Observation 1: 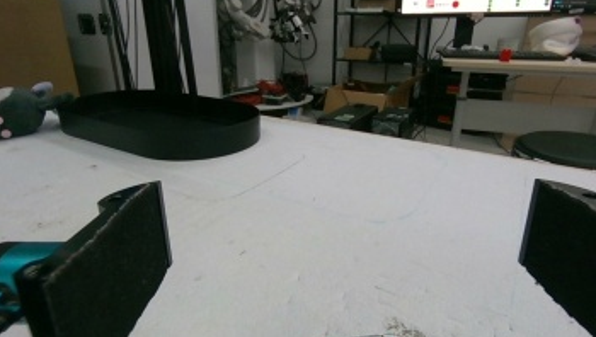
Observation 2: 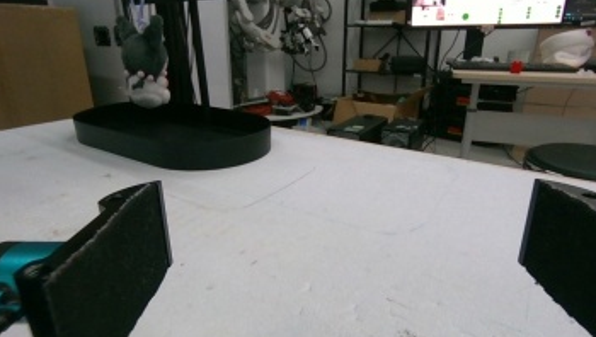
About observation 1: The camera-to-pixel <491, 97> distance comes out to 2.4 meters.
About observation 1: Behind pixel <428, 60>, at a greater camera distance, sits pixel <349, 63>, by 0.4 meters.
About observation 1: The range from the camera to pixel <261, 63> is 3.4 meters.
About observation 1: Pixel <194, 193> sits 0.3 meters from the camera.
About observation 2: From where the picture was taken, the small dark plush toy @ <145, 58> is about 0.5 meters away.
